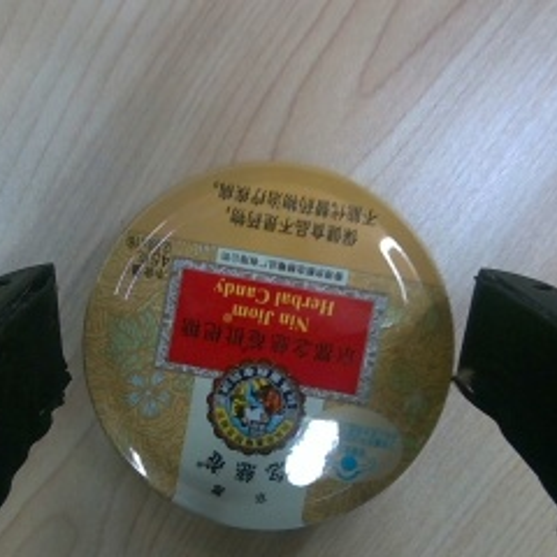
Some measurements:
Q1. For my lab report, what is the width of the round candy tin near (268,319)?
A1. 0.068 m

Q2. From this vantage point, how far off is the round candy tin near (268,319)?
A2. 0.095 m

